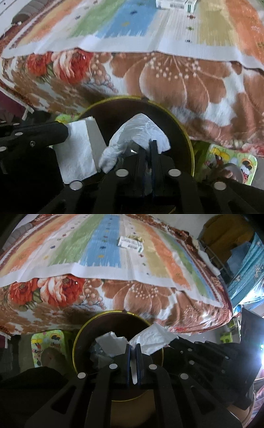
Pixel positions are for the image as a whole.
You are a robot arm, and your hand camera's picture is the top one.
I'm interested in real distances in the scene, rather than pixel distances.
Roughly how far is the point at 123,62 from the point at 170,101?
0.352ft

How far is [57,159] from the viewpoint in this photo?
12.6cm

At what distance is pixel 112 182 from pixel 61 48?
333mm

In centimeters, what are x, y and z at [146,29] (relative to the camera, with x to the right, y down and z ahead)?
(2.7, -16.1, 27.1)

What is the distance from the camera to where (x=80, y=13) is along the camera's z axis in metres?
0.39

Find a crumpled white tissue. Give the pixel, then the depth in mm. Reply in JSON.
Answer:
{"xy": [138, 130], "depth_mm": 128}

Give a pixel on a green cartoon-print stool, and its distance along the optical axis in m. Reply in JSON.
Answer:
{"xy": [238, 164], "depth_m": 0.375}

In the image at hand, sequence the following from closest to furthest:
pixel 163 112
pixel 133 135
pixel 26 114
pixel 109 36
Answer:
pixel 133 135, pixel 163 112, pixel 109 36, pixel 26 114

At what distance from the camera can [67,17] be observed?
0.40 m

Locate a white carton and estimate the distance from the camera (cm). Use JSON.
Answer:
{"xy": [176, 2], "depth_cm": 28.3}

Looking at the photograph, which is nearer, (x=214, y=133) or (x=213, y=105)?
(x=213, y=105)

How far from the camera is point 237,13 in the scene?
10.79 inches

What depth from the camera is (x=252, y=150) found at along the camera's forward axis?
0.897 feet

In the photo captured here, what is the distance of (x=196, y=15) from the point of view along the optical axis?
0.921 feet

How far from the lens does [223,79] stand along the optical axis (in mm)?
196

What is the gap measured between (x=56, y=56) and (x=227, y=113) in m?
0.38

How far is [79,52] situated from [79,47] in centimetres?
1.3

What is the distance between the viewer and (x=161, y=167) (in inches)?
3.33

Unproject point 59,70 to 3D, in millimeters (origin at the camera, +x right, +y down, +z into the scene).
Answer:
(-170, -86, 306)

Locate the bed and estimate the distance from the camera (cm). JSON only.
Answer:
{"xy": [172, 77], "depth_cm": 22.3}

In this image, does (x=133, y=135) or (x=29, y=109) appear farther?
(x=29, y=109)
